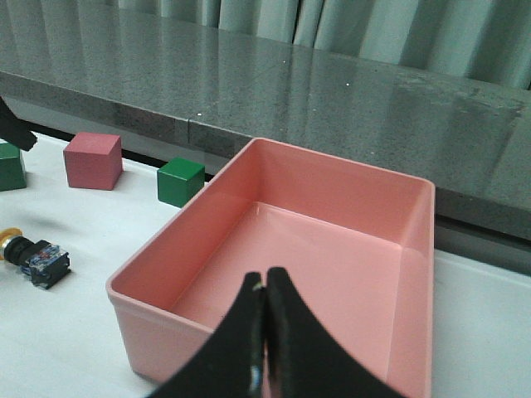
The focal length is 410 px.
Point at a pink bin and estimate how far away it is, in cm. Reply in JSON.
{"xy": [398, 274], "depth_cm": 50.0}
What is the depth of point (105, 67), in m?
0.751
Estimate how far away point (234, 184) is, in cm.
49.9
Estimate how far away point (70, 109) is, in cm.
65.9
